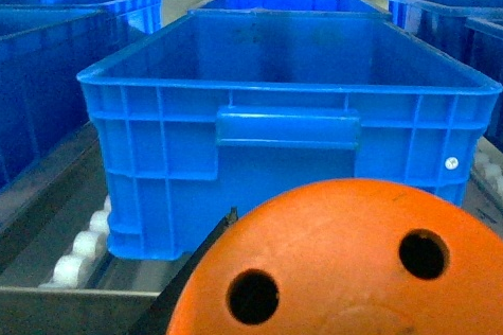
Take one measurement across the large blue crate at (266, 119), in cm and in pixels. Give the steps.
Physical span ≈ 30.7 cm
Endpoints: (102, 151), (486, 77)
Span in the image = √((486 - 102)² + (151 - 77)²) = 391 px
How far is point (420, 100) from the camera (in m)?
0.302
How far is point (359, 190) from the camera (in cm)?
8.1
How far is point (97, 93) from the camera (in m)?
0.311
